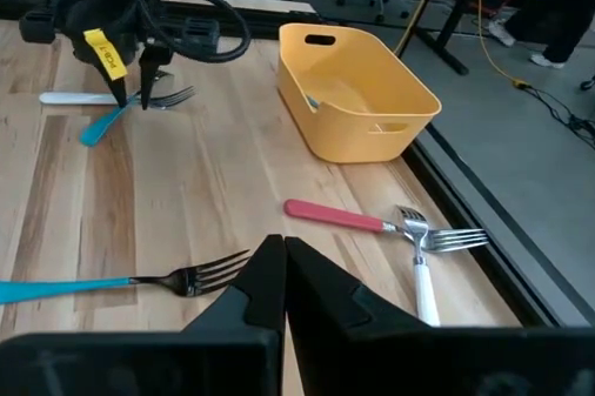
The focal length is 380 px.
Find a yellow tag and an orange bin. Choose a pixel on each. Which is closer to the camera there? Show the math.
Yellow tag: at (97, 39), depth: about 30.5 cm
Orange bin: at (370, 94), depth: about 52.7 cm
Depths: 30.5 < 52.7
Closer: yellow tag
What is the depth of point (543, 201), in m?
1.957
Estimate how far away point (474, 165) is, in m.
2.078
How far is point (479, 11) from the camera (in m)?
3.432
